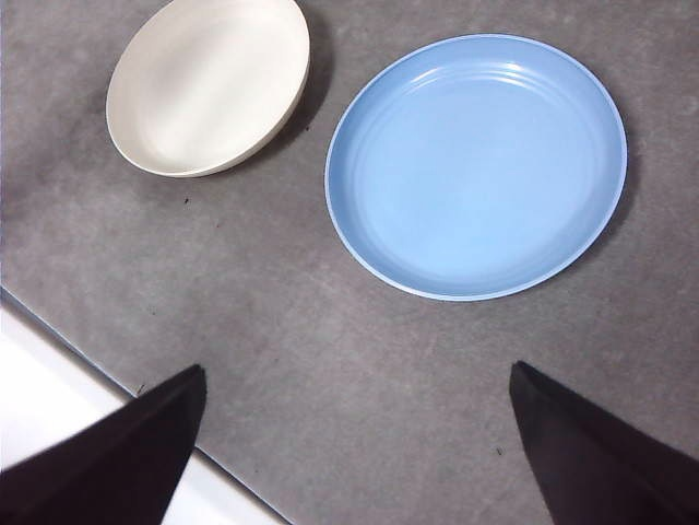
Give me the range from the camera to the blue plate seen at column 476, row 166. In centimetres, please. about 35.4cm
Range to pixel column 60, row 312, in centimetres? about 42.7cm
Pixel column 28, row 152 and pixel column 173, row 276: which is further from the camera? pixel column 28, row 152
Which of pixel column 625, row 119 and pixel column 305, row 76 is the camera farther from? pixel column 305, row 76
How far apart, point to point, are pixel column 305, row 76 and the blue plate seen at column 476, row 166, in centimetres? about 16.0cm
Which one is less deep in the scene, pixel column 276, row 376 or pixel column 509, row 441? pixel column 509, row 441
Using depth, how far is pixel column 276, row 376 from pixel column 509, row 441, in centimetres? about 16.1cm
